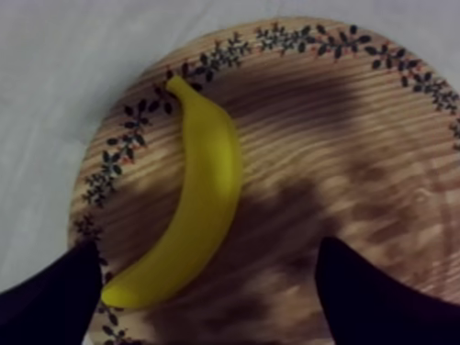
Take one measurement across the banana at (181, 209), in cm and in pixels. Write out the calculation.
True size: about 12.4 cm
Endpoints: (152, 304), (214, 104)
Size in the image = sqrt((214 - 152)^2 + (304 - 104)^2) = 209 px
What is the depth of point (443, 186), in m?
0.205
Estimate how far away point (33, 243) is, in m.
0.232
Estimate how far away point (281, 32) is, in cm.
21.7
